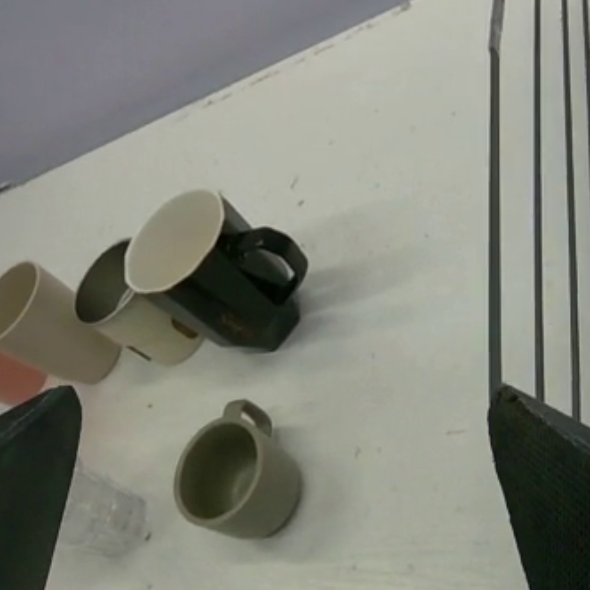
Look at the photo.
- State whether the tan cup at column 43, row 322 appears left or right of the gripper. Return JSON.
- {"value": "left"}
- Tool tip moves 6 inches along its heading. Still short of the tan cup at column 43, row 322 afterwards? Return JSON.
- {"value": true}
